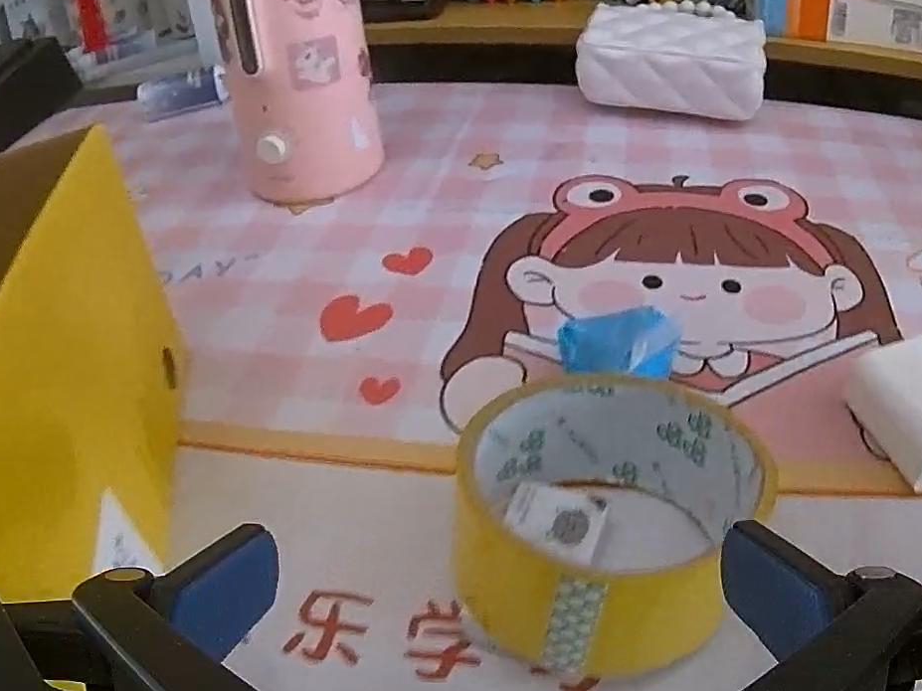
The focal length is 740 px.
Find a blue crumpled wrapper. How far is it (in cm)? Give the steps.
Pixel: (615, 343)
Opposite edges: (556, 335), (679, 343)
Size in the image = sqrt((679 - 556)^2 + (343 - 335)^2) = 123 px
True size: about 4.7 cm
Distance = focal length * true size / size in the image = 740 * 4.7 / 123 = 28.3 cm
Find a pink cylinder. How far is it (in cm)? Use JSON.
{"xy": [301, 55], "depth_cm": 35.8}
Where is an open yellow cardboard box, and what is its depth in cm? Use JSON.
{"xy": [43, 363], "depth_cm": 17.1}
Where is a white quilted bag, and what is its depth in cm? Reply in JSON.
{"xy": [669, 60], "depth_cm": 43.6}
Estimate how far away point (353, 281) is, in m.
0.353
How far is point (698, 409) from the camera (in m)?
0.222
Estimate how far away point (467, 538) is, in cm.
19.2
